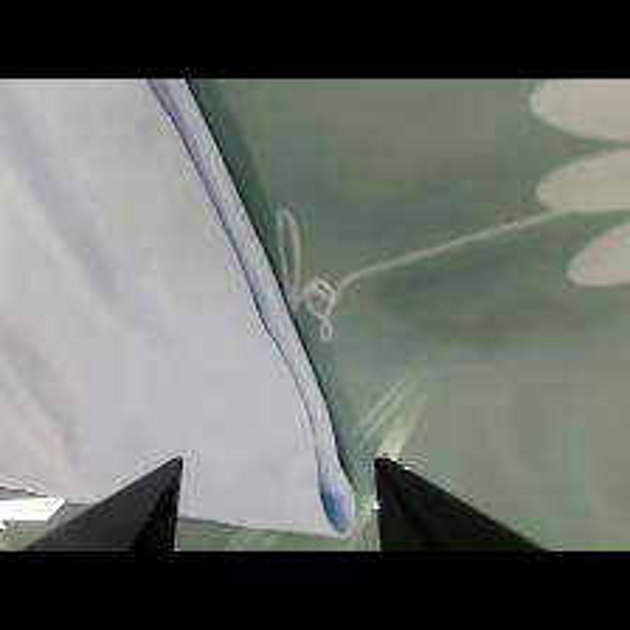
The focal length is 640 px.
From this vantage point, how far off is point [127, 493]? Looks like 0.163 metres.
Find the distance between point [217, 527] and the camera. Its depth is about 0.304 metres.
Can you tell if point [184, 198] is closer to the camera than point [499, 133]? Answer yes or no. No.
